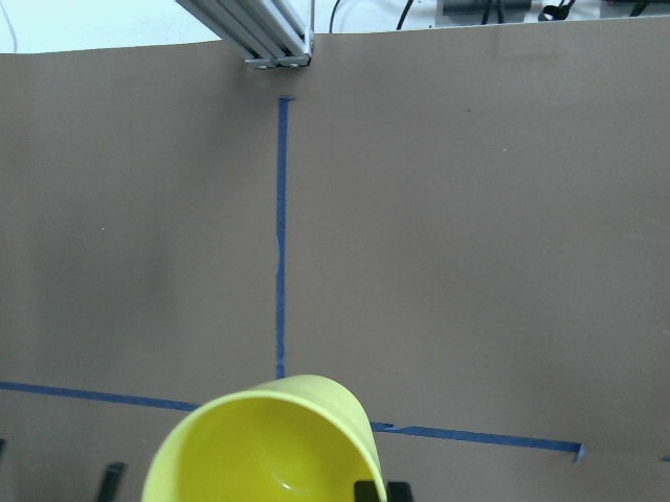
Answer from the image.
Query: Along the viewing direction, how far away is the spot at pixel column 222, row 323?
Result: 21.0 in.
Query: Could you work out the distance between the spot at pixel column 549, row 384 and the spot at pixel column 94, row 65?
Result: 23.2 in.
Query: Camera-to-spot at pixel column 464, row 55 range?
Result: 18.2 in.
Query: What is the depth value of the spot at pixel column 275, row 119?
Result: 19.9 in.
